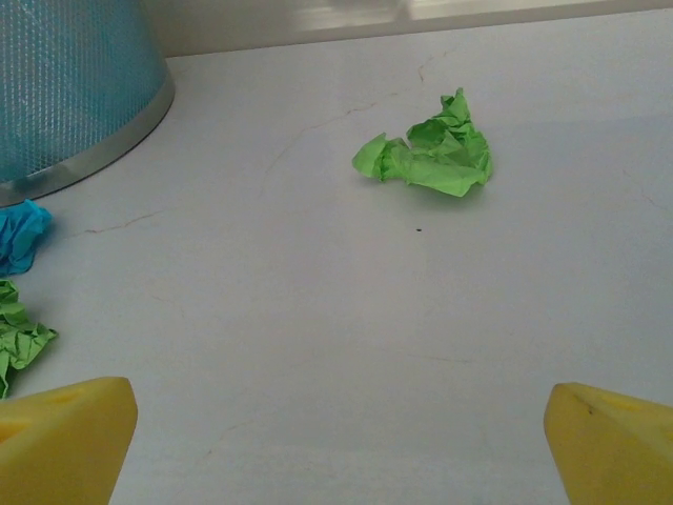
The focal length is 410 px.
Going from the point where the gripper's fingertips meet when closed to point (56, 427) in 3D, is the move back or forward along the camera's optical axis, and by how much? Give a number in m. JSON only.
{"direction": "back", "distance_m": 0.024}

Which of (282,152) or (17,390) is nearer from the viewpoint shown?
(17,390)

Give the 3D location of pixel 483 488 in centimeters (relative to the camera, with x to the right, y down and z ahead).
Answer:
(5.1, 8.0, 13.9)

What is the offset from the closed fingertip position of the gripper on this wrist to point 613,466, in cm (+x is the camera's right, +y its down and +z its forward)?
(4.9, 0.5, -2.1)

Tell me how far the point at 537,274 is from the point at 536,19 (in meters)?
0.289

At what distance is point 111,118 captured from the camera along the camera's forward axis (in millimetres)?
280

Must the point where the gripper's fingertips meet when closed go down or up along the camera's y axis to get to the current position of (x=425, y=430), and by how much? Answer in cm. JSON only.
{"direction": "down", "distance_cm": 3.3}

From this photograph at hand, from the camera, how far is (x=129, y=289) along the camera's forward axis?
217 mm

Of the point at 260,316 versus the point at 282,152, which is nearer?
the point at 260,316

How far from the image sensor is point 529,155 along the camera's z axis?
243 mm

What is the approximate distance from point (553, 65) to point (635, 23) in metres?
0.092

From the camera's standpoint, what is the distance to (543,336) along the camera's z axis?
17.1 cm

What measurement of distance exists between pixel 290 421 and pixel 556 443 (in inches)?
3.96

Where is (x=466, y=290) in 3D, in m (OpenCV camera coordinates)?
(0.060, 0.018, 0.189)

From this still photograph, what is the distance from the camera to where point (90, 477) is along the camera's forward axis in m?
0.080

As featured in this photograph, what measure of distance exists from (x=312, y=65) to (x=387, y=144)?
0.164 m

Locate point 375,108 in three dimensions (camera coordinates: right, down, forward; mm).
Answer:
(30, -102, 294)

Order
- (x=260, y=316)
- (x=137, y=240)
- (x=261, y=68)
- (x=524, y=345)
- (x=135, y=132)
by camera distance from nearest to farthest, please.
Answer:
1. (x=524, y=345)
2. (x=260, y=316)
3. (x=137, y=240)
4. (x=135, y=132)
5. (x=261, y=68)

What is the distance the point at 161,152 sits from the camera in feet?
0.969

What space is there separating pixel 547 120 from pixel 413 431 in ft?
0.703

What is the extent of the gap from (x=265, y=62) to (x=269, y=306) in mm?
257

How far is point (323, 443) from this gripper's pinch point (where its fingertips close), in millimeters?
73

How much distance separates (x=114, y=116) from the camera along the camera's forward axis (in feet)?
0.917

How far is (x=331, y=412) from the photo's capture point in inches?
6.39

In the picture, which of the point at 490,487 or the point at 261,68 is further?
the point at 261,68

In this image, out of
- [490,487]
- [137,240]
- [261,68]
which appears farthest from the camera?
[261,68]

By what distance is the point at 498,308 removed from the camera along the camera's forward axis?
7.14 inches
